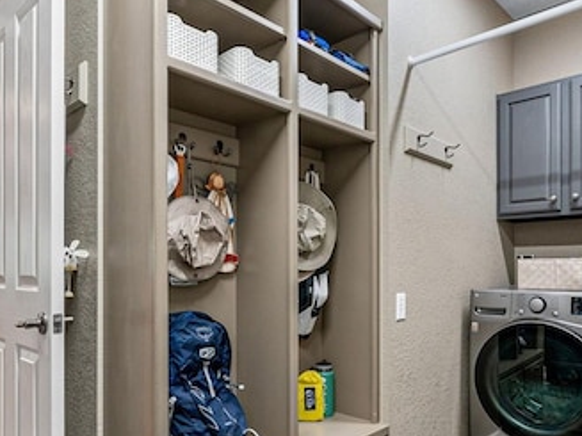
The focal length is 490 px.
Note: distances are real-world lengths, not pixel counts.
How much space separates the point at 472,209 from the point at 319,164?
3.18 feet

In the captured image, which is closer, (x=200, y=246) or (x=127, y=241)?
(x=127, y=241)

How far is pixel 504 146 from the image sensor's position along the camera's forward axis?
290 centimetres

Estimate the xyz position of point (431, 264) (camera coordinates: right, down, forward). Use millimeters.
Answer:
(690, 232, 2345)

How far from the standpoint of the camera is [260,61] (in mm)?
1725

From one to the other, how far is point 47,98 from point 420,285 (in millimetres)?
1674

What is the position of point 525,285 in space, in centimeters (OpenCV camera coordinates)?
(123, 36, 249)

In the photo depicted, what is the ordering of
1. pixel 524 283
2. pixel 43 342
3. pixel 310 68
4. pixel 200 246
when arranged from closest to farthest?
pixel 43 342 → pixel 200 246 → pixel 310 68 → pixel 524 283

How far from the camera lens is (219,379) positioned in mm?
1607

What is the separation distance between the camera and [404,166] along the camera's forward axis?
223cm

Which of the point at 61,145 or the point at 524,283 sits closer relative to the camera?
the point at 61,145

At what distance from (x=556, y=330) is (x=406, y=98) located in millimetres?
1279

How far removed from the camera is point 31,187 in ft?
5.18

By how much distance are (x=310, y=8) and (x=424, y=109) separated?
0.71 m

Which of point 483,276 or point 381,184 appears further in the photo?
point 483,276

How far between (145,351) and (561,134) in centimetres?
245

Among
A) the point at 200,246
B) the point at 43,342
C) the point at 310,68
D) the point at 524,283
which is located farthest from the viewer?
the point at 524,283

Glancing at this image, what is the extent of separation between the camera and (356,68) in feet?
6.97

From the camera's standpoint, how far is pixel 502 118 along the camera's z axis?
292cm

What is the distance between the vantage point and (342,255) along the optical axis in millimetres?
2188

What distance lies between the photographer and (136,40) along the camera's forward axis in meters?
1.47

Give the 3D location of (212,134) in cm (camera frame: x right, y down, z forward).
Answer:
(-30, -31, 194)

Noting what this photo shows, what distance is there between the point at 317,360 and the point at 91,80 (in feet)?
4.87
